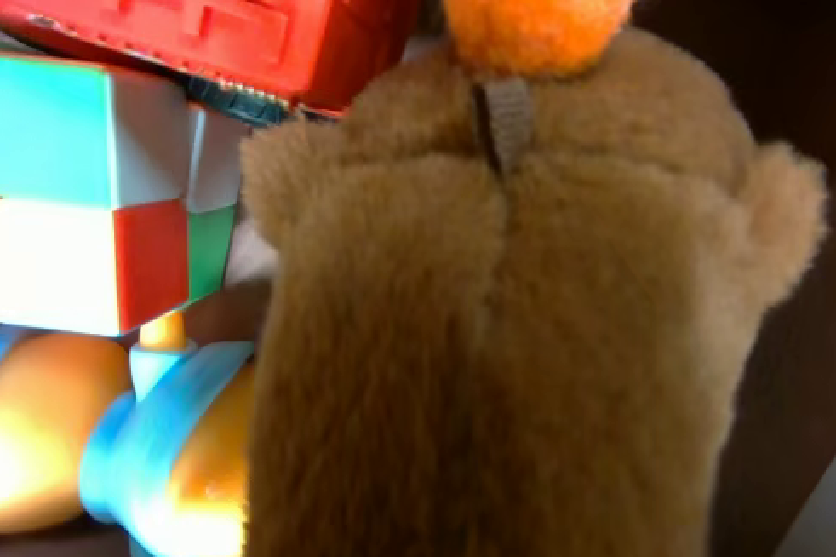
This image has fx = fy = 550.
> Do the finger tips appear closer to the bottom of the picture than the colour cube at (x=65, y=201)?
Yes
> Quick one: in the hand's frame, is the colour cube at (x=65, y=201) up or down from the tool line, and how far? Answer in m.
Up by 0.043 m
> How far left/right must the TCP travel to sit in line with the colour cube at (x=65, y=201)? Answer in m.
Left by 0.073 m
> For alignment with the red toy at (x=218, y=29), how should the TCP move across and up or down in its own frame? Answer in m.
Left by 0.035 m and up by 0.071 m
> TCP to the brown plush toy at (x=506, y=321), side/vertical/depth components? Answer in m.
Right by 0.004 m, up by 0.045 m and back by 0.023 m
